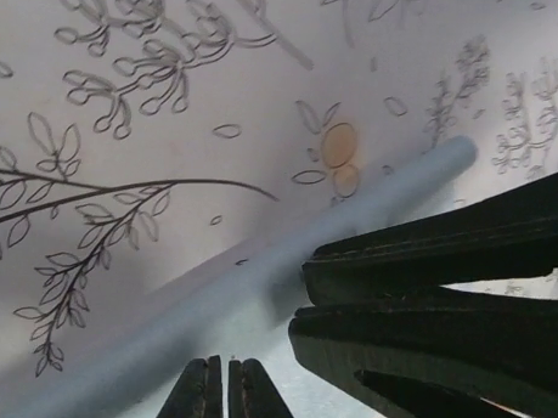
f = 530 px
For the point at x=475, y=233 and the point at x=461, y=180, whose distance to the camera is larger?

point at x=461, y=180

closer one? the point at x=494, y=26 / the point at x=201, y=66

point at x=201, y=66

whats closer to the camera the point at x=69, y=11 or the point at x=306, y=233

point at x=69, y=11

